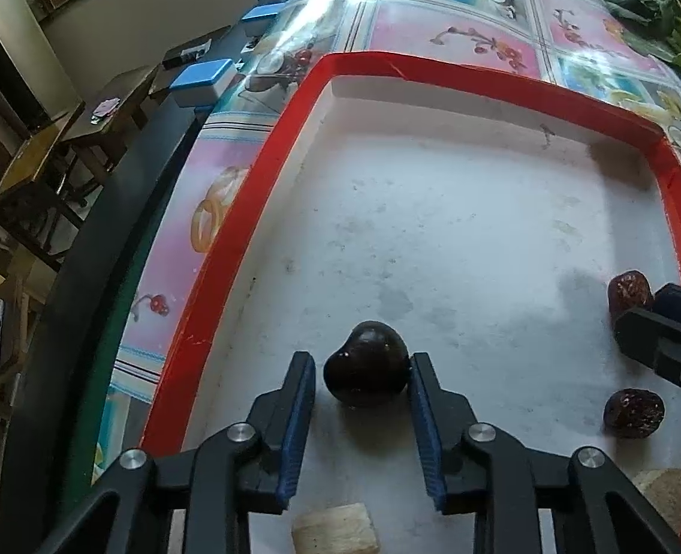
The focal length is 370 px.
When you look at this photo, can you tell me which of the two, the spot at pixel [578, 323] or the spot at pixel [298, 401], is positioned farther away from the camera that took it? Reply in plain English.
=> Out of the spot at pixel [578, 323] and the spot at pixel [298, 401], the one further from the camera is the spot at pixel [578, 323].
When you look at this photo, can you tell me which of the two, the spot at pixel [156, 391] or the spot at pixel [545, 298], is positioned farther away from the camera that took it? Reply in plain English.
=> Out of the spot at pixel [156, 391] and the spot at pixel [545, 298], the one further from the camera is the spot at pixel [545, 298].
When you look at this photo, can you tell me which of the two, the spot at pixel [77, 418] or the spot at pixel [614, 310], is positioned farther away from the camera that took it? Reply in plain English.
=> Out of the spot at pixel [77, 418] and the spot at pixel [614, 310], the one further from the camera is the spot at pixel [77, 418].
